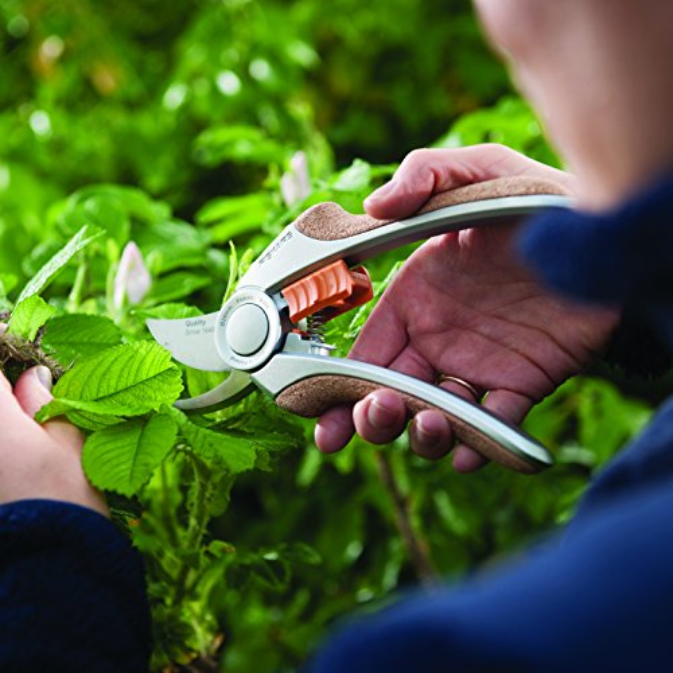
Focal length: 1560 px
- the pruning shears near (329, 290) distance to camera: 785 mm
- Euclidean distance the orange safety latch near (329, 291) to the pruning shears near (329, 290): 1 mm
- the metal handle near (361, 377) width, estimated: 19 mm
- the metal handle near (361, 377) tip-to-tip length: 151 mm
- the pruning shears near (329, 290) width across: 98 mm
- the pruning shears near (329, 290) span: 212 mm
